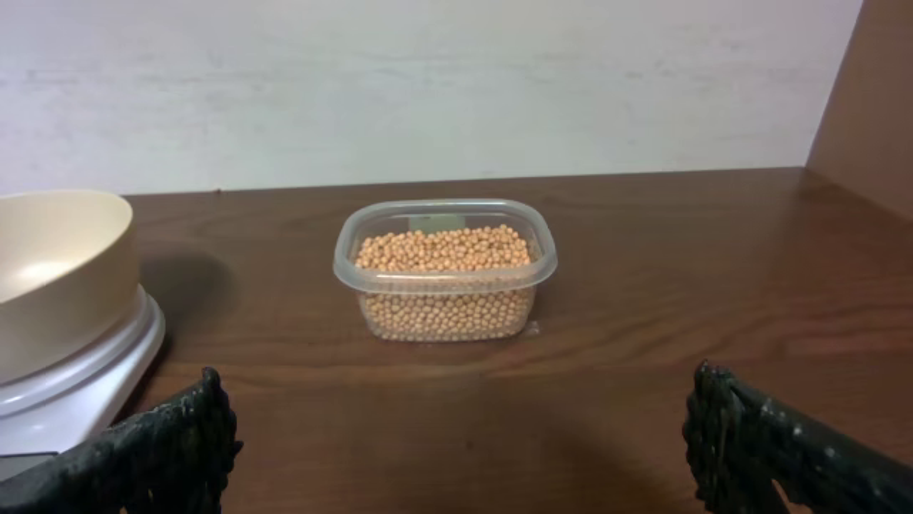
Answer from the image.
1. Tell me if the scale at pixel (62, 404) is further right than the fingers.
No
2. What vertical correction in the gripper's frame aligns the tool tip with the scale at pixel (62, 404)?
Down: 12.6 cm
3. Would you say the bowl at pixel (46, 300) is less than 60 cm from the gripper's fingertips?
Yes
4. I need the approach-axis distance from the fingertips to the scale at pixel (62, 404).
14.0 cm
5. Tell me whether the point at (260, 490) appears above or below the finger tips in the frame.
Below
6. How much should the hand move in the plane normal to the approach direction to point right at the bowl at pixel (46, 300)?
Left: 22.1 cm / down: 5.5 cm
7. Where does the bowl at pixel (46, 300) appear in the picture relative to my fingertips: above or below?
Above
